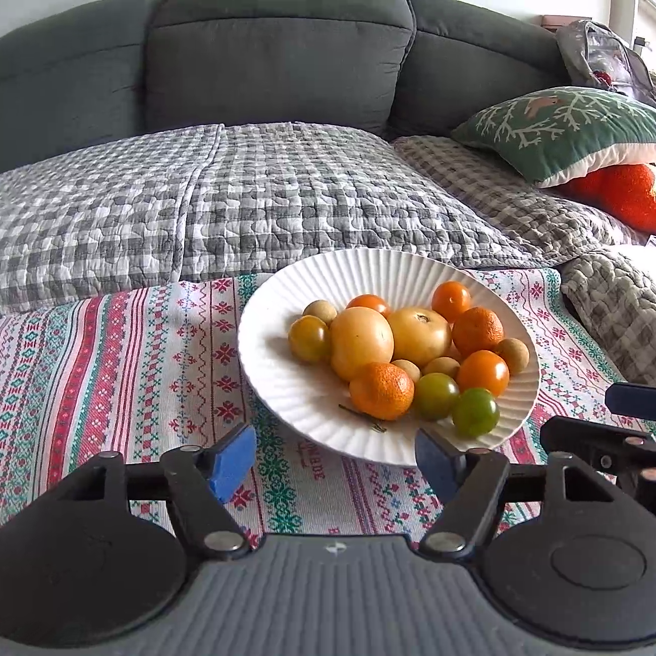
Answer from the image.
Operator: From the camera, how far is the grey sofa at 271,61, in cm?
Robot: The grey sofa at 271,61 appears at a camera distance of 60.4 centimetres.
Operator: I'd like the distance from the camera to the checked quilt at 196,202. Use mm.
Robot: The estimated depth of the checked quilt at 196,202 from the camera is 349 millimetres.
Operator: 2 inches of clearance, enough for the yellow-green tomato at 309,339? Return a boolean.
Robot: True
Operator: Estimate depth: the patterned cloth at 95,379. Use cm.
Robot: In camera coordinates, the patterned cloth at 95,379 has a depth of 24.7 centimetres.
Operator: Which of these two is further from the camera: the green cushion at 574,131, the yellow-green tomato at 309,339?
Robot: As for the green cushion at 574,131 and the yellow-green tomato at 309,339, the farther away is the green cushion.
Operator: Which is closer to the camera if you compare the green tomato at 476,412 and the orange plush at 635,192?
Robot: Weighing the green tomato at 476,412 against the orange plush at 635,192 for camera distance, the nearer is the green tomato.
